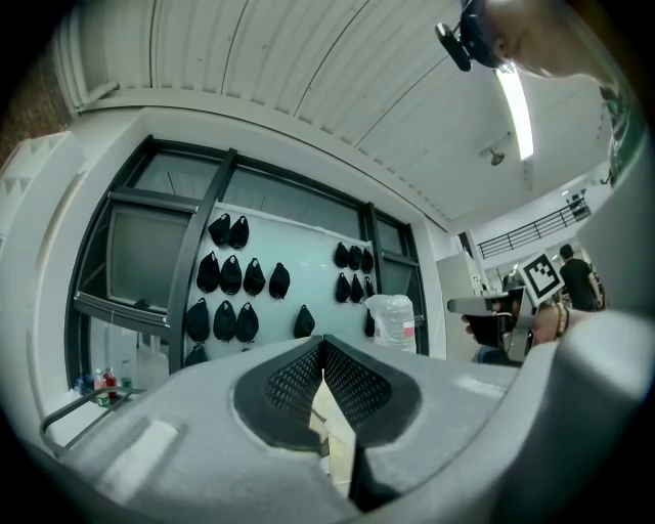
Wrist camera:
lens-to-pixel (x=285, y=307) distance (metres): 1.12
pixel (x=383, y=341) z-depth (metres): 0.86
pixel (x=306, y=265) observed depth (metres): 1.32
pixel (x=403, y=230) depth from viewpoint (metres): 2.44
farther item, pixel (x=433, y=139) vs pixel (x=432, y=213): pixel (x=432, y=213)
